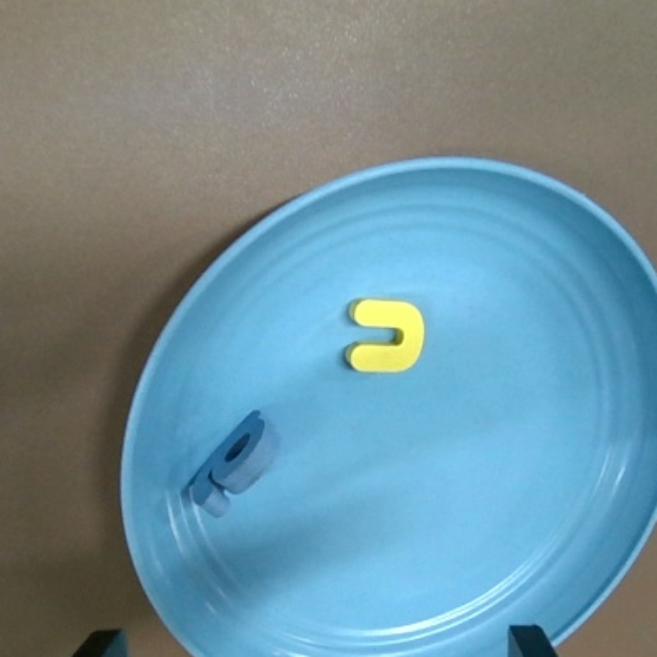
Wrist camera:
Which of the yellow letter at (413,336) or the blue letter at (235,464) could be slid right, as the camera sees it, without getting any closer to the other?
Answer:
the yellow letter
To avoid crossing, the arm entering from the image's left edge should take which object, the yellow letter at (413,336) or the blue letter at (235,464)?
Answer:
the blue letter
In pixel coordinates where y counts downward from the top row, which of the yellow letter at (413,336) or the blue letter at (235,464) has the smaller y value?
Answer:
the yellow letter
